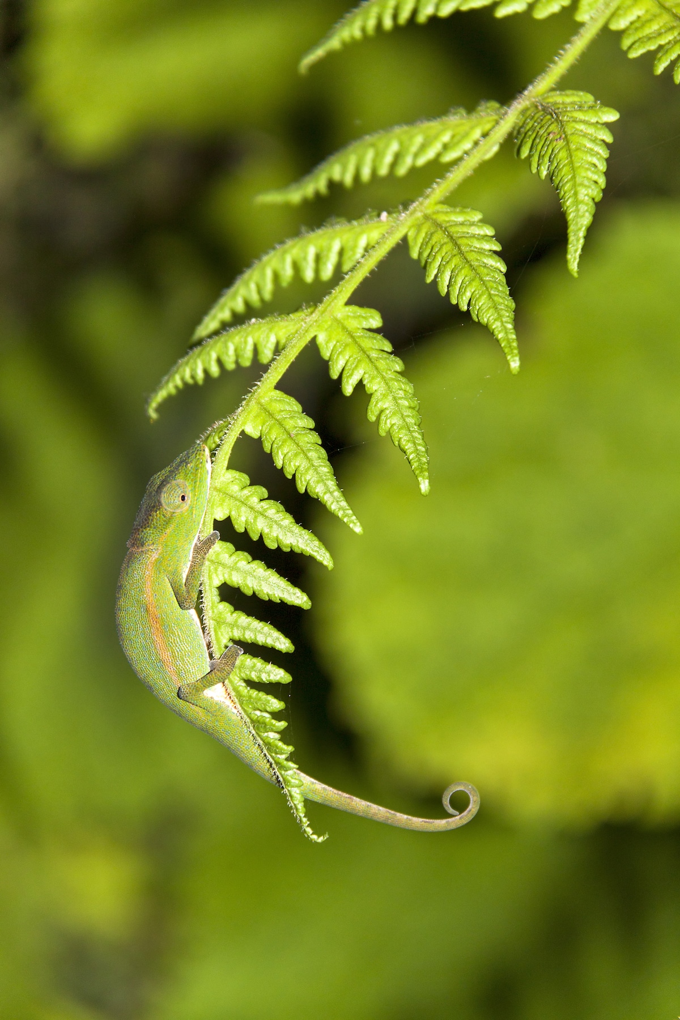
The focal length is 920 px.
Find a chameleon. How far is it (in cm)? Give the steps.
Pixel: (183, 637)
Opposite edges: (135, 520), (416, 829)
Size in the image = √((416 - 135)² + (829 - 520)²) = 418 px
Physical size ≈ 7.3 cm
Distance = focal length · physical size / size in the image = 920 · 7.3 / 418 = 16.1 cm
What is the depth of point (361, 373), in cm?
14.3
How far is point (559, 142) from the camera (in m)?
0.142
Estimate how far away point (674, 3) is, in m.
0.145
